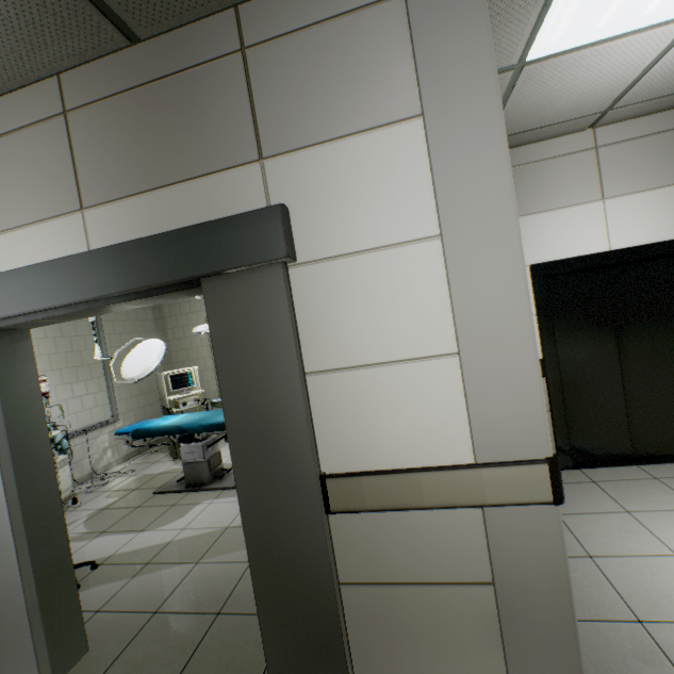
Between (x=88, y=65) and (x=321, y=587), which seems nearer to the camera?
(x=321, y=587)

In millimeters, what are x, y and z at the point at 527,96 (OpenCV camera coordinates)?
(1436, -1814, 2564)

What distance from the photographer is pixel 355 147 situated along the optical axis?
1471 millimetres

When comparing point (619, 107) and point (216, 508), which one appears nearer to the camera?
point (619, 107)

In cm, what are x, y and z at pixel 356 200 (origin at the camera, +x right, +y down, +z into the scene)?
(8, -60, 148)

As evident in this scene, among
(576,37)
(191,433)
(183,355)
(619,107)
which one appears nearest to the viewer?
(576,37)

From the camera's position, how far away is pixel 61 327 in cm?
543

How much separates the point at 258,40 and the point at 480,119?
1.05m

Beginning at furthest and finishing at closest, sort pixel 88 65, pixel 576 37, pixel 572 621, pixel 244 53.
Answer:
pixel 576 37 > pixel 88 65 > pixel 244 53 > pixel 572 621

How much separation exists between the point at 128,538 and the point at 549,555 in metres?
3.87

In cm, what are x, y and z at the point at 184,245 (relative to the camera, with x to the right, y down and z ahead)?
(-68, -41, 152)

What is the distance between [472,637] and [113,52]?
3.20 m

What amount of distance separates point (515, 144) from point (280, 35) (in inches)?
109

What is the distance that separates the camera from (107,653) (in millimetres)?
2153

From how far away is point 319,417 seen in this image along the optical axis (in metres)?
1.58

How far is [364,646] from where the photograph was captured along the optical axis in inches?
63.0

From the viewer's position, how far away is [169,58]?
5.30ft

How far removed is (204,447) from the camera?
4481mm

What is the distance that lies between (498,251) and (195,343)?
6.97 meters

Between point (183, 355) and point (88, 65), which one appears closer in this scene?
point (88, 65)

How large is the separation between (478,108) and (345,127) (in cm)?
54

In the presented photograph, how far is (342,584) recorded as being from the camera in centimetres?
160

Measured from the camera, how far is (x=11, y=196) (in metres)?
1.85
